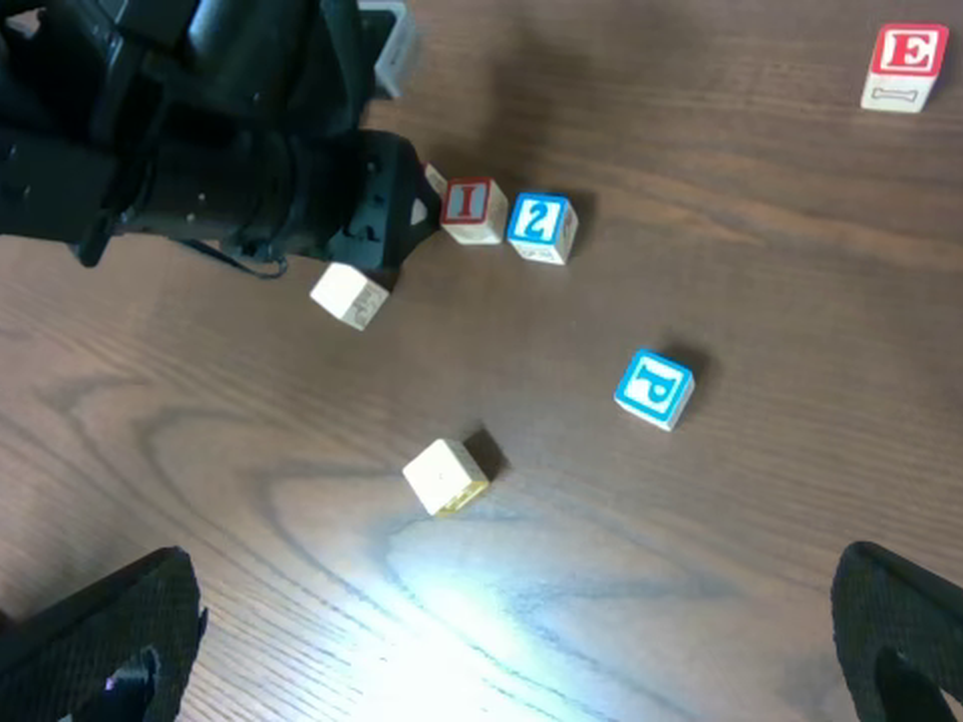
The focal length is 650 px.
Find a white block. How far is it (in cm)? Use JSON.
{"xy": [348, 293], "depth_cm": 39.8}
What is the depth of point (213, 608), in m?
0.414
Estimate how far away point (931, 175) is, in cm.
33.3
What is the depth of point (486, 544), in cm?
36.5
